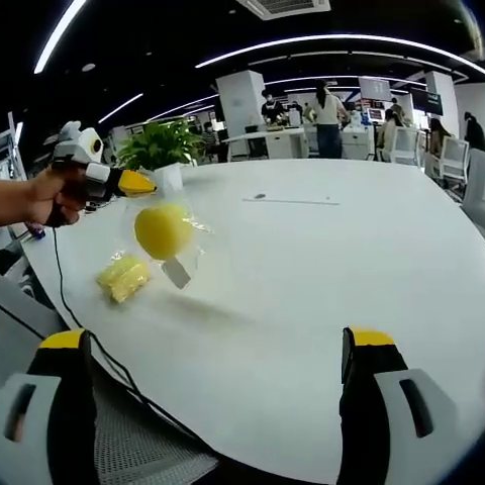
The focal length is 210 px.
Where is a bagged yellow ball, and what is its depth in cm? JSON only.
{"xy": [162, 230], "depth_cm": 26.2}
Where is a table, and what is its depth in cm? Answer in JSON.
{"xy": [315, 273], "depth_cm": 31.5}
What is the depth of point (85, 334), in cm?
8.6
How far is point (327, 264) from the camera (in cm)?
32.4
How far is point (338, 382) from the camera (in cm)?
15.9
